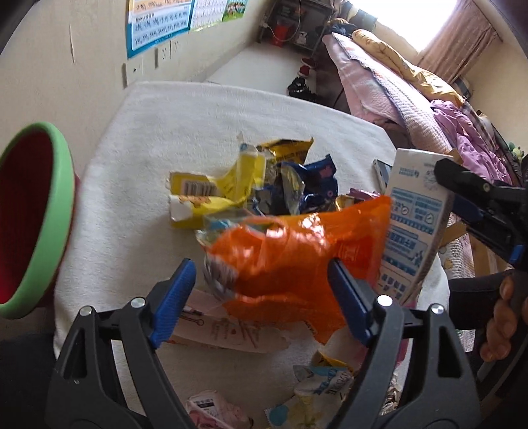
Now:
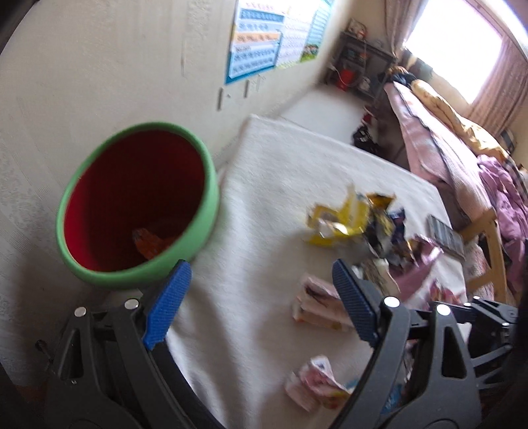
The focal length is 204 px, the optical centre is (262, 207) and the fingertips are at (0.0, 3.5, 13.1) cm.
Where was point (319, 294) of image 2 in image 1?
[186, 310]
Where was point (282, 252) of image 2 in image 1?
[144, 247]
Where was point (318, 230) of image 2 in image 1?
[170, 211]
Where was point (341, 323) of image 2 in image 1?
[223, 347]
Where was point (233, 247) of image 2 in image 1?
[85, 252]
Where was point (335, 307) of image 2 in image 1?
[214, 324]
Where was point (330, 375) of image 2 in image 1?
[224, 413]
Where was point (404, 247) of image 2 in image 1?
[330, 210]
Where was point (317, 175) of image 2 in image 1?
[201, 131]
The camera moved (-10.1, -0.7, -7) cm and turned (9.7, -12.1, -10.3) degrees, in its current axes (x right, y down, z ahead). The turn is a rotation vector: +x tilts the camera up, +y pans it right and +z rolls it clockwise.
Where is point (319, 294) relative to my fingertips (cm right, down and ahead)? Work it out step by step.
Same point in image 1: (186, 310)
Lens distortion: too large to triangulate
Estimated depth: about 18.0 cm
Right of the camera: about 5.6 cm
Down from the camera: about 8.4 cm
Offset = (right, down, depth) - fingertips = (5.6, 8.4, 18.0) - (0.0, 3.5, 13.1) = (5.6, 4.9, 4.9) cm
Between the fingers? no
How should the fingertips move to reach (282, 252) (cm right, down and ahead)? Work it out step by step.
Same point in image 1: (144, 247)
Lens distortion: too large to triangulate
Estimated depth: about 23.6 cm
Right of the camera = (x - centre x) * depth / focal length = (282 - 262) * 23.6 / 204 = 2.3 cm
Down from the camera = (y - centre y) * depth / focal length = (252 - 207) * 23.6 / 204 = 5.2 cm
Offset = (right, down, depth) - fingertips = (2.3, 5.2, 23.6) - (0.0, 3.5, 13.1) = (2.3, 1.7, 10.5) cm
Between the fingers? no
